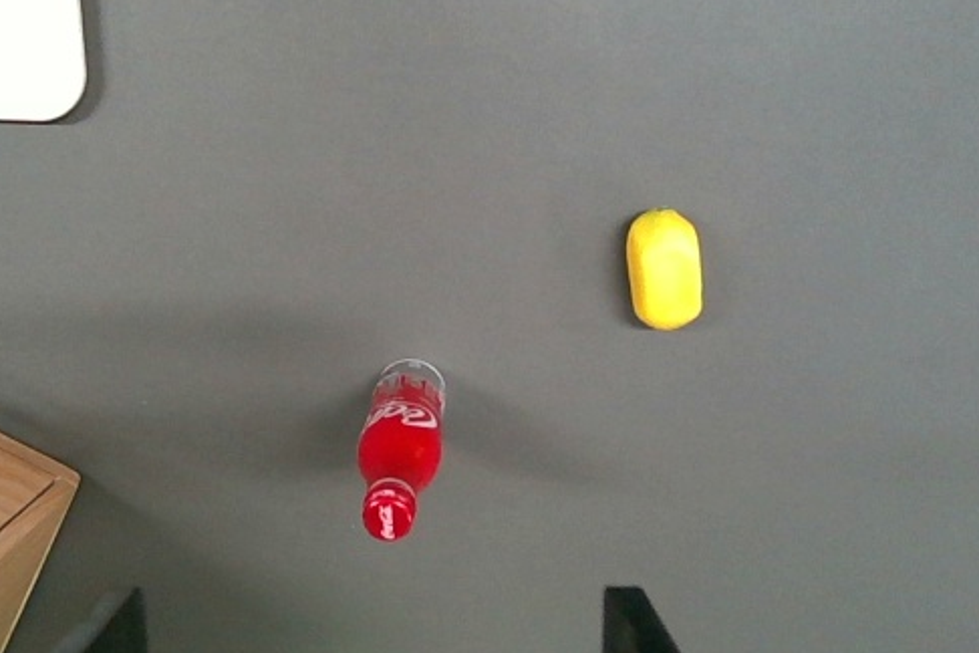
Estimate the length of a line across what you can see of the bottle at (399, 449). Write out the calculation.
Real size ≈ 5.1 cm
Opposite edges: (359, 448), (441, 452)
Apparent size = √((441 - 359)² + (452 - 448)²) = 82 px
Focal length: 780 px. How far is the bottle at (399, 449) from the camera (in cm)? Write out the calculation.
Distance = focal length · real size / apparent size = 780 · 5.1 / 82 = 48.5 cm
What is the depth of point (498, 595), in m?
0.628
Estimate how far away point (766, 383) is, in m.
0.566
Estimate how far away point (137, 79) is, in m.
0.527
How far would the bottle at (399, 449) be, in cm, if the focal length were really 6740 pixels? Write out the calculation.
Distance = focal length · real size / apparent size = 6740 · 5.1 / 82 = 419.2 cm
